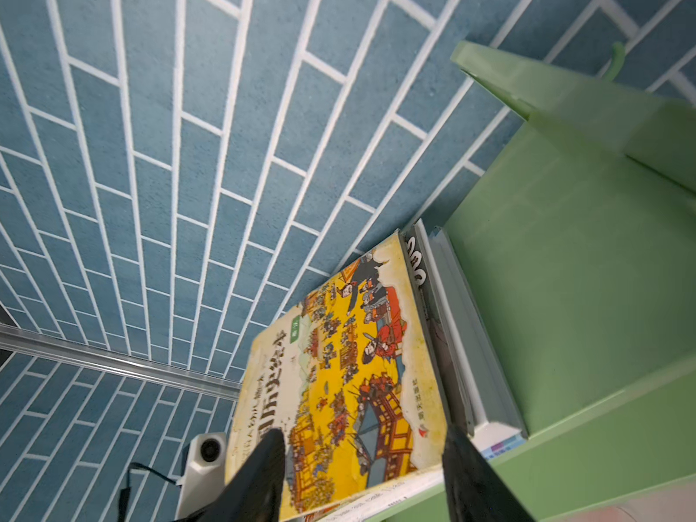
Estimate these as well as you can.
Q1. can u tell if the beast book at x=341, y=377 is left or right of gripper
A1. Left.

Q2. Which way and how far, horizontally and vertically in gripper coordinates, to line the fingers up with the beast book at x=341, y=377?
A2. 1.3 centimetres left and 9.4 centimetres down.

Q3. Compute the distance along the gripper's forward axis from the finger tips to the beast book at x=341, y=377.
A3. About 11.7 centimetres.

